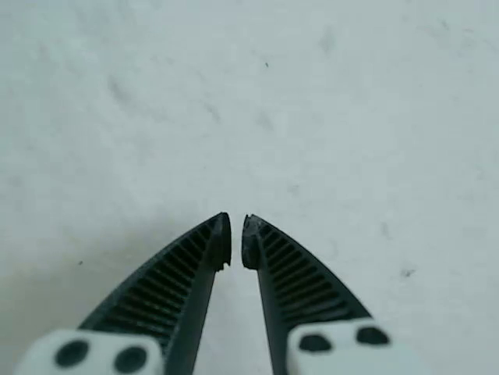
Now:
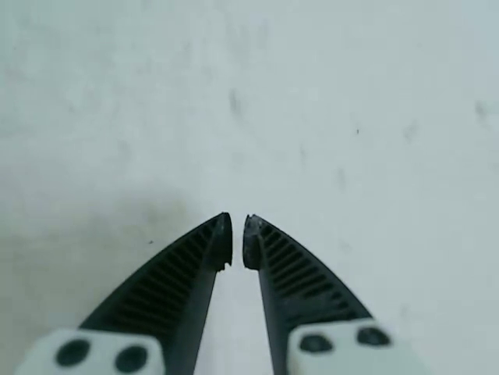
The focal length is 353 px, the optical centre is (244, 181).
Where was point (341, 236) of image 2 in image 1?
[289, 177]
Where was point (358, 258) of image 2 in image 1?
[315, 193]
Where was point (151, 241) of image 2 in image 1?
[82, 262]
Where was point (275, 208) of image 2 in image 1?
[205, 177]
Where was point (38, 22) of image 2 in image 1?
out of view
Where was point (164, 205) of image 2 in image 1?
[82, 220]
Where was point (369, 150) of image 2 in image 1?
[289, 75]
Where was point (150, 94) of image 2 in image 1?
[25, 115]
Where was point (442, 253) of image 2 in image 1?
[412, 152]
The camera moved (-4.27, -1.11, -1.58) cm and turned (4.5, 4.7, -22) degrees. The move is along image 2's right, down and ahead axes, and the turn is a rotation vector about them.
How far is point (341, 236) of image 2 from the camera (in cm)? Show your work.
In image 1: (289, 177)
Lens distortion: small
Without the rotation = (289, 177) rotated by (-4.5, -4.7, 22) degrees = (254, 216)
Parallax in x = 254 - 341 = -87 px
Pixels from centre = 254 - 244 = 10 px
Depth = (focal length * move right - pixels from centre * move ahead) / parallax = (353 * (-4.27) - 10 * (-1.58)) / (-87) = (-1507.31 - (-15.8)) / (-87) = -1491.51 / (-87) = 17.1 cm
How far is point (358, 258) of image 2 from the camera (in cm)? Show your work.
In image 1: (315, 193)
Lens distortion: small
Without the rotation = (315, 193) rotated by (-4.5, -4.7, 22) degrees = (272, 240)
Parallax in x = 272 - 358 = -86 px
Pixels from centre = 272 - 244 = 28 px
Depth = (focal length * move right - pixels from centre * move ahead) / parallax = (353 * (-4.27) - 28 * (-1.58)) / (-86) = (-1507.31 - (-44.24)) / (-86) = -1463.07 / (-86) = 17.0 cm
